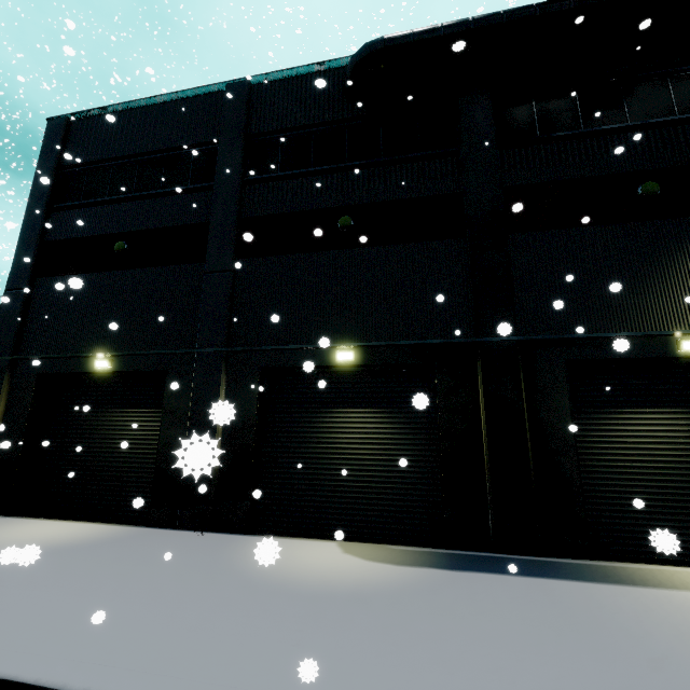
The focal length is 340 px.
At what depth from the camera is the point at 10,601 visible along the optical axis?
17.8 feet

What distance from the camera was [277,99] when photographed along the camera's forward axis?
12.2 meters

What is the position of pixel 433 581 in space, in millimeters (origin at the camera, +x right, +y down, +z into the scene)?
(1610, 4284, 6246)

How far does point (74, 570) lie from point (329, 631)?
5280 mm

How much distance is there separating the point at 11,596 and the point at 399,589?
6.33 meters

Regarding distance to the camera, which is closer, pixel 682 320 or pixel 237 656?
pixel 237 656

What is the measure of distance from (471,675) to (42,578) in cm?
730

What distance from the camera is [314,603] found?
5.43 metres

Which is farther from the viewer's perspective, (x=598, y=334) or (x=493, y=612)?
(x=598, y=334)

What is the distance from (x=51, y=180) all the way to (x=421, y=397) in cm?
1716

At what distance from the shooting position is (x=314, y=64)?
11898mm

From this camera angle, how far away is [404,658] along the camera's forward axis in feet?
13.6

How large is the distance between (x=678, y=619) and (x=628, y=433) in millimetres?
4028

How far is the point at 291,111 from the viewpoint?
11961mm

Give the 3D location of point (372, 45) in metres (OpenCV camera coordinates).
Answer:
(0.82, -8.88, 10.24)

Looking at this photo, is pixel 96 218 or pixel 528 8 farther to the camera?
pixel 96 218

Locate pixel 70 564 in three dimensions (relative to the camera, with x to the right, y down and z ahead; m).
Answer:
(-5.47, 4.37, 6.88)

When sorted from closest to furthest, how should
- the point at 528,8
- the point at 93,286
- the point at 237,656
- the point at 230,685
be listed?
the point at 230,685 → the point at 237,656 → the point at 528,8 → the point at 93,286

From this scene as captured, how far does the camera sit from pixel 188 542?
26.8ft

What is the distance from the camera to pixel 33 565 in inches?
268

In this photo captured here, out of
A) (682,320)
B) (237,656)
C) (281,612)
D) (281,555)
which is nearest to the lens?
(237,656)

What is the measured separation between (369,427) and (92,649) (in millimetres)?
6519

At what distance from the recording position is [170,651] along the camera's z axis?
426cm
